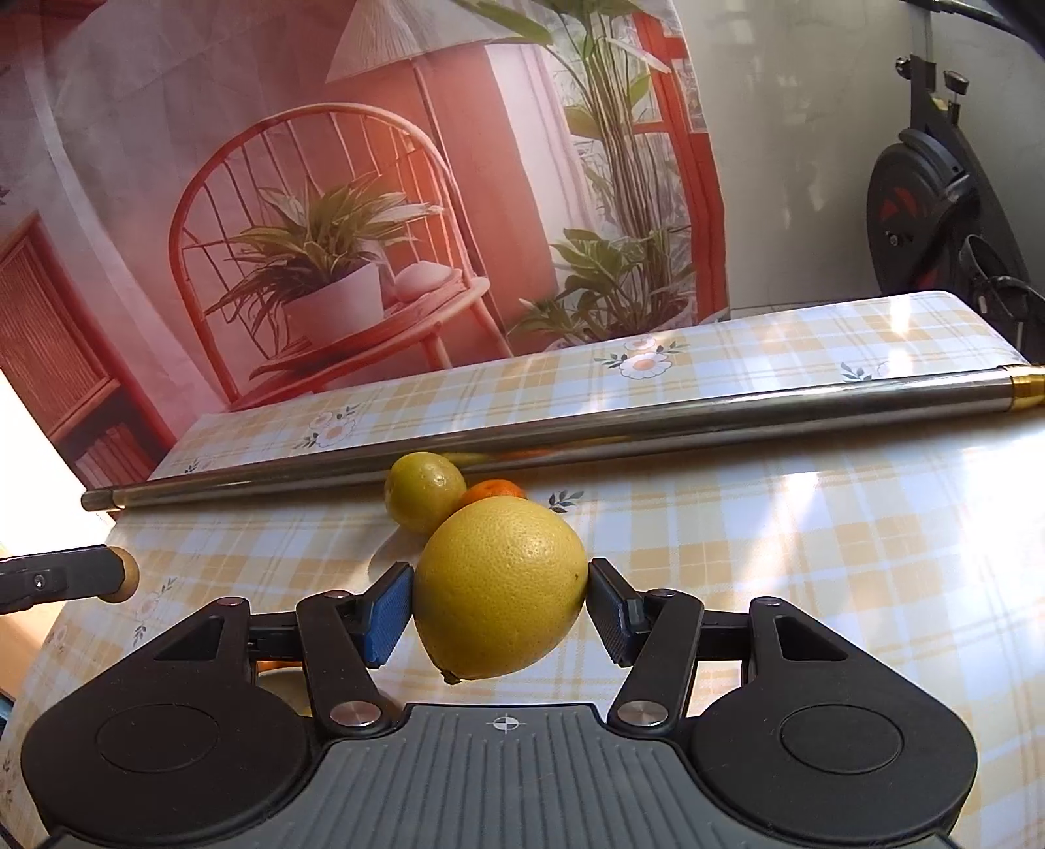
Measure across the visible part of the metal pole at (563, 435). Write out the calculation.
Physical span ≈ 2.6 cm
Opposite edges: (561, 417), (566, 462)
Span in pixels = √((566 − 561)² + (462 − 417)²) = 45 px
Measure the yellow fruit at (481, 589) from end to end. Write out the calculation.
Physical span ≈ 4.7 cm
Opposite edges: (413, 610), (586, 559)
Span in pixels = √((586 − 413)² + (610 − 559)²) = 180 px
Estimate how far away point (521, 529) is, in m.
0.122
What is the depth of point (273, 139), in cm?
46.8
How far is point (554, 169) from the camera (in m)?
0.641
